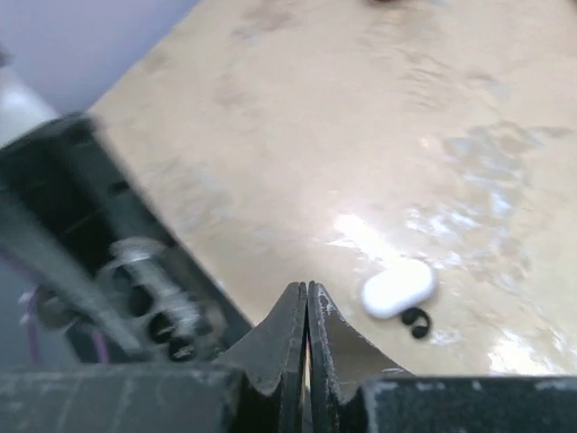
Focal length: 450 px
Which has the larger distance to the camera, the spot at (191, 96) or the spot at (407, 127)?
The spot at (191, 96).

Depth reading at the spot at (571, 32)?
0.445 m.

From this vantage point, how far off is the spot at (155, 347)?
0.204 m.

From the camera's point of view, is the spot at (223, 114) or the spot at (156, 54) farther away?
The spot at (156, 54).

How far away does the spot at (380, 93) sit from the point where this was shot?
0.501 m.

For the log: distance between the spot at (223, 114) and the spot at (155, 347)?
0.423 m.

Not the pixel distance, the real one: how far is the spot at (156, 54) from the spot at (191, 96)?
0.131 m.

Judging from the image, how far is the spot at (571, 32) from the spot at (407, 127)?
0.190 m.

